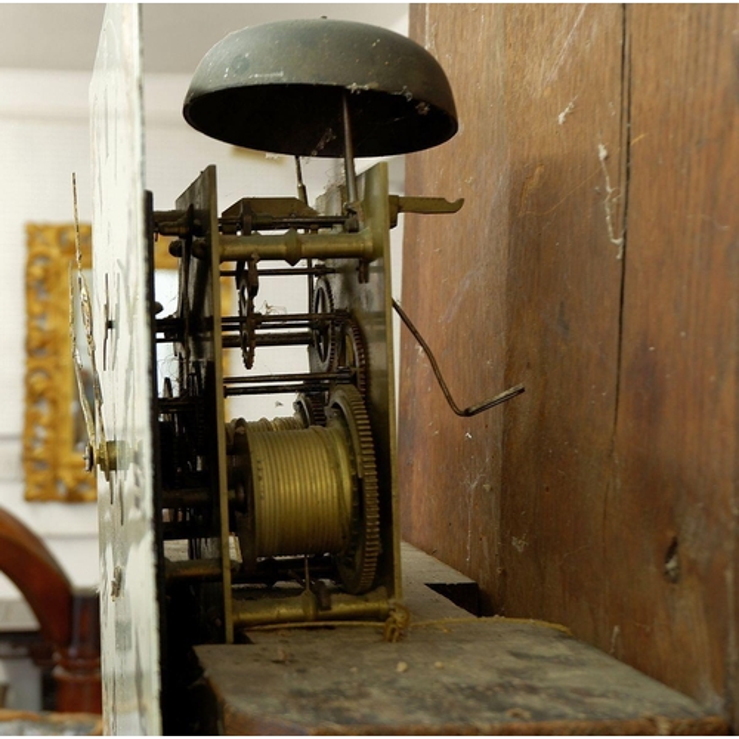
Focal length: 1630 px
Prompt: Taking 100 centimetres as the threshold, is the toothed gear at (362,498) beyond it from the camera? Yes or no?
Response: no

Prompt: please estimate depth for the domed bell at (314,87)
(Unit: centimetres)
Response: around 65.2 centimetres

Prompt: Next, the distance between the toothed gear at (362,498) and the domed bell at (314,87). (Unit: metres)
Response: around 0.174 metres

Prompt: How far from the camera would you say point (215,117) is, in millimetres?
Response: around 663 millimetres

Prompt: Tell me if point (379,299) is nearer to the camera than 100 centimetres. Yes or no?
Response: yes

